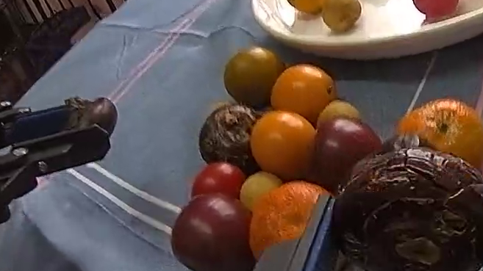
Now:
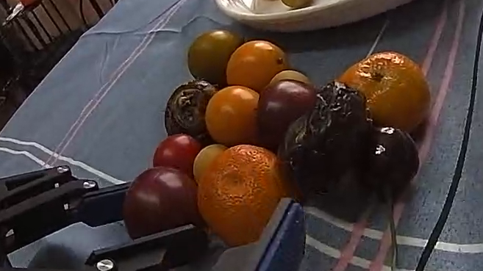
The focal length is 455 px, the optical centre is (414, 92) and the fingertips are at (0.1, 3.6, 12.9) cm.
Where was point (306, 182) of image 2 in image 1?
[369, 229]
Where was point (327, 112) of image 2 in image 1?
[405, 165]
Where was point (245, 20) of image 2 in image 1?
[286, 39]
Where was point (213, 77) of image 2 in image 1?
[256, 100]
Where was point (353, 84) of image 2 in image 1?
[420, 134]
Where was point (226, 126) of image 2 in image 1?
[273, 154]
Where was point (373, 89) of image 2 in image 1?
[440, 141]
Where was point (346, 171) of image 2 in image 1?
[408, 219]
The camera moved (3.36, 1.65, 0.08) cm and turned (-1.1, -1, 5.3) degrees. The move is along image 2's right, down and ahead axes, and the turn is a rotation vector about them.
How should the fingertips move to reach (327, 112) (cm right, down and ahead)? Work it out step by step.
Match in image 1: (405, 165)
Lens distortion: small
Corrected for the turn = (405, 165) rotated by (1.1, 1, -5.3) degrees = (419, 156)
Shift in x = 419 - 327 = 92 px
Pixels from centre = 419 - 414 = 5 px
Depth = (focal length * move right - pixels from centre * move ahead) / shift = (455 * 3.36 - 5 * 0.08) / 92 = (1528.8 - 0.4) / 92 = 1528.4 / 92 = 16.6 cm
Right of the camera = (x - centre x) * depth / focal length = (327 - 414) * 16.6 / 455 = -3.2 cm
Down from the camera = (y - centre y) * depth / focal length = (112 - 92) * 16.6 / 455 = 0.7 cm
From the fingertips = (right, down, depth) - fingertips = (-3.2, 0.7, 16.6) - (0.1, 3.6, 12.9) = (-3.3, -2.9, 3.7) cm
Between the fingers? no
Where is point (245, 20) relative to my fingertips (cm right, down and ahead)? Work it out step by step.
Match in image 1: (286, 39)
Lens distortion: too large to triangulate
Estimated depth ~ 28.6 cm
Right of the camera ~ -11.3 cm
Down from the camera ~ -4.9 cm
From the fingertips = (right, down, depth) - fingertips = (-11.3, -4.9, 28.6) - (0.1, 3.6, 12.9) = (-11.4, -8.5, 15.7) cm
Between the fingers? no
